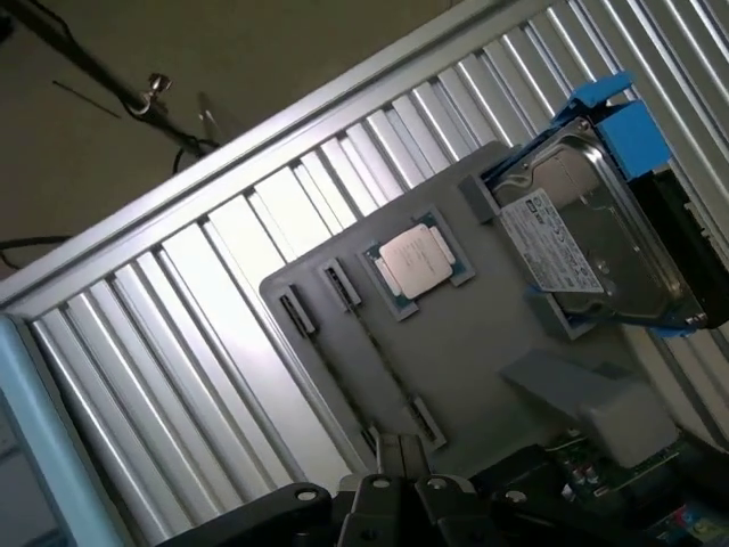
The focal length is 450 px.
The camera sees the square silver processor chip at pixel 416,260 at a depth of 0.309 metres.
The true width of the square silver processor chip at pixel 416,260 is 0.047 metres.
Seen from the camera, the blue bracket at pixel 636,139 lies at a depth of 0.170 metres.
